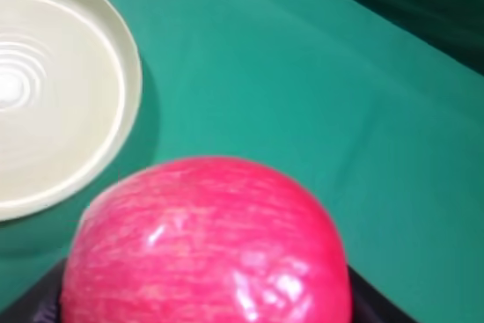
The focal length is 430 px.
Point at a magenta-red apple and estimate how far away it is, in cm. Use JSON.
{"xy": [207, 279], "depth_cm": 8.3}
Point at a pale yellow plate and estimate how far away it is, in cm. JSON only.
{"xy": [31, 69], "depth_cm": 31.7}
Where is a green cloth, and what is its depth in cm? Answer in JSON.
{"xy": [269, 69], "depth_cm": 34.2}
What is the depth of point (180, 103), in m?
0.324
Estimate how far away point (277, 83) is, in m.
0.338
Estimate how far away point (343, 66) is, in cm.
35.0
